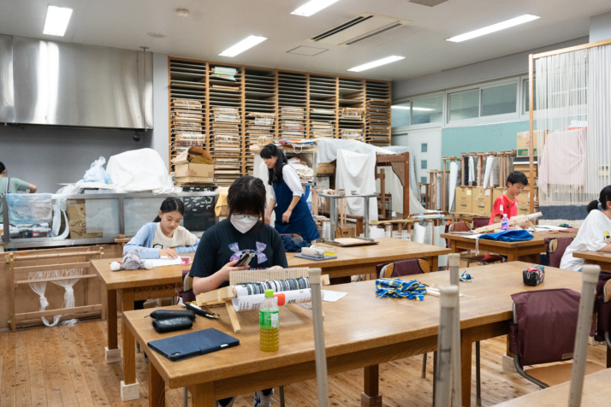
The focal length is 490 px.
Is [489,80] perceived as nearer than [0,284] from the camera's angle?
No

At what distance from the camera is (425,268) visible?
10.4 feet

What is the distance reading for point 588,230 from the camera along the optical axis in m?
3.97

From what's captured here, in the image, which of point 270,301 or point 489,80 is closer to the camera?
point 270,301

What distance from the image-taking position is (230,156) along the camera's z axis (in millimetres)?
8195

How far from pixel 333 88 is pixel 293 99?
0.89 m

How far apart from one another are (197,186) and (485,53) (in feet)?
16.2

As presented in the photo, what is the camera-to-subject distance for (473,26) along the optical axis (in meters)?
6.21

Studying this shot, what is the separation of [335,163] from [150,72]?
3188 mm

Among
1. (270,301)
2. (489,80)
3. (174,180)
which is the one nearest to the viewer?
(270,301)

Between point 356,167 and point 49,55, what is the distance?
4.64m

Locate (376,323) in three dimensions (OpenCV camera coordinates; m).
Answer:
(0.29, 0.50, 2.02)

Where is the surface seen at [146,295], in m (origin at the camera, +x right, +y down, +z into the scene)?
(-0.99, 0.57, 3.02)

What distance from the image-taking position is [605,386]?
159 centimetres

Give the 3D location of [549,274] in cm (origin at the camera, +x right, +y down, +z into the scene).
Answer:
(154, 44, 306)

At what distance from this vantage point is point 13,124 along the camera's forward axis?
6.95 m

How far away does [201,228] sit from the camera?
5.48 meters

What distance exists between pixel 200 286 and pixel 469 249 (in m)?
3.44

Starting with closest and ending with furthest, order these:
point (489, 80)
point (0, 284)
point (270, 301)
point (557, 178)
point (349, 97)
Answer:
point (270, 301) < point (0, 284) < point (557, 178) < point (489, 80) < point (349, 97)

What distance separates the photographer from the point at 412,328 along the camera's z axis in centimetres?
196

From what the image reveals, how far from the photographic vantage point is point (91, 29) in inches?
247

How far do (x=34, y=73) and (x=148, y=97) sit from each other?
1.55 m
